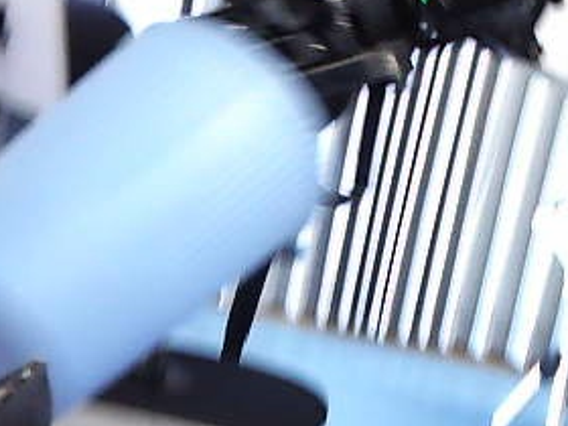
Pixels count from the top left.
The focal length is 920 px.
I'd like the distance from the camera to the spot at pixel (57, 159).
=> 302 mm.
I'd like the distance from the camera to the spot at pixel (228, 402).
=> 1891 mm.
I'd like the distance from the camera to the spot at pixel (41, 374).
=> 132 mm.
I'd like the distance from the camera to the spot at pixel (319, 49).
=> 385 mm.
